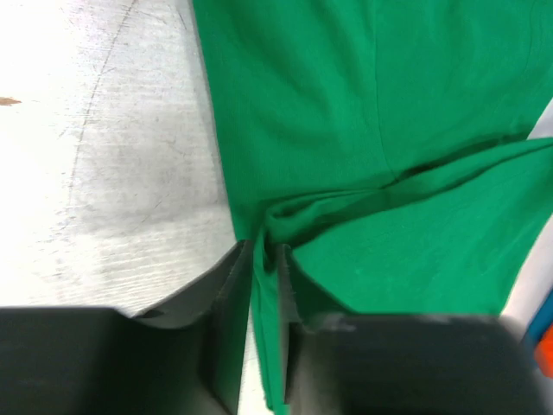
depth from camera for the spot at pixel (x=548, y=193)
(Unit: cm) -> The spot at pixel (x=548, y=193) sits 28.9 centimeters from the camera.
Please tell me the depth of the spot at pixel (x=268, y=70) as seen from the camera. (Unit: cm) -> The spot at pixel (x=268, y=70) appears at a camera distance of 14.9 centimeters.
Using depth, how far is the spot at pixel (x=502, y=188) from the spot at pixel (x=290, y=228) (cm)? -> The real-world distance between the spot at pixel (x=502, y=188) and the spot at pixel (x=290, y=228) is approximately 18.2 centimeters.
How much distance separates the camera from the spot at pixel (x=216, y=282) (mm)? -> The distance from the camera to the spot at pixel (x=216, y=282) is 96 millimeters.
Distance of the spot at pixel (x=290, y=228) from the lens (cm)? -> Seen from the camera, the spot at pixel (x=290, y=228) lies at a depth of 18.9 centimeters.
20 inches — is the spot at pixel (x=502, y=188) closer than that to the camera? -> Yes.
